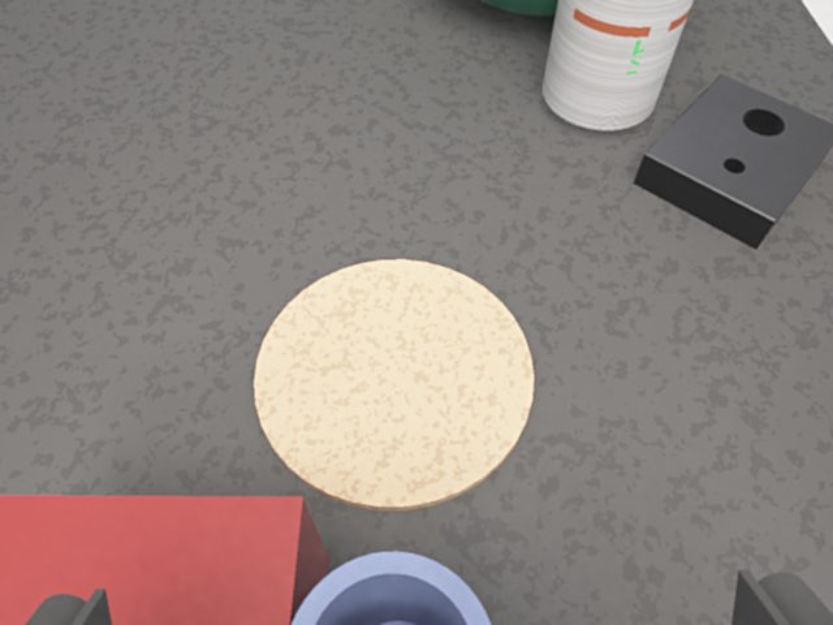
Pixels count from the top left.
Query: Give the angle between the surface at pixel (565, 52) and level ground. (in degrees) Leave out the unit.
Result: 90
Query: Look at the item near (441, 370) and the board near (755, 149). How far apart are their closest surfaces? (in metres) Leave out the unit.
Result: 0.090
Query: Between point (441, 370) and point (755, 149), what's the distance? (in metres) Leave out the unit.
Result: 0.164
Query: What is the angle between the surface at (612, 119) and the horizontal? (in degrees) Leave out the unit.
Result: 90
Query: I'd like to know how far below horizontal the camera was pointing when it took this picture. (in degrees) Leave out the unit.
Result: 56
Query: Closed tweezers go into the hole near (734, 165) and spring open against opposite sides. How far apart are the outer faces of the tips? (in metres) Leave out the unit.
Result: 0.009
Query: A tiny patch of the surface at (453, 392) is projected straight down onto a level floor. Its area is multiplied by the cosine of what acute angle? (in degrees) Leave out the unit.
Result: 0
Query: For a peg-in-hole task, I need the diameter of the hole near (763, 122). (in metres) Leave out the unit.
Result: 0.018
